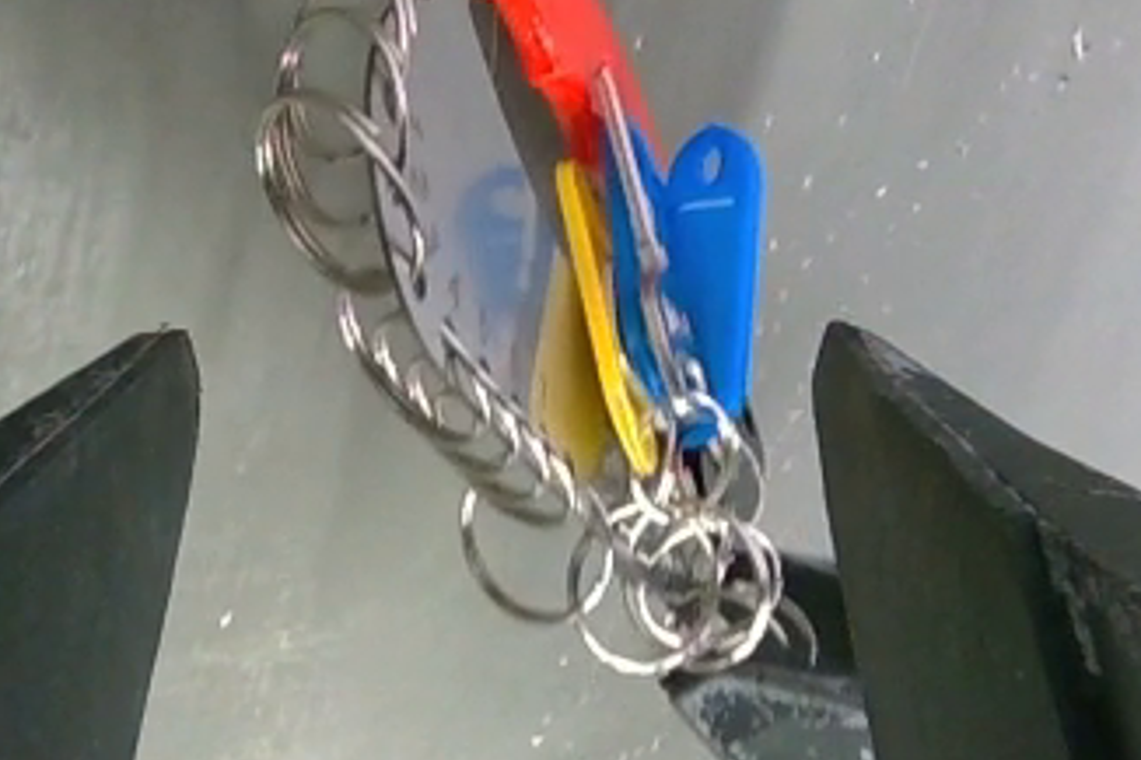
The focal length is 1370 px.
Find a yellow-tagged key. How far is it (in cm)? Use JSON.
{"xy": [579, 201], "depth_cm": 19.1}
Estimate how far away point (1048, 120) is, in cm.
36.0
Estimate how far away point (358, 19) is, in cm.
20.2
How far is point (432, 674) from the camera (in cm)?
27.7
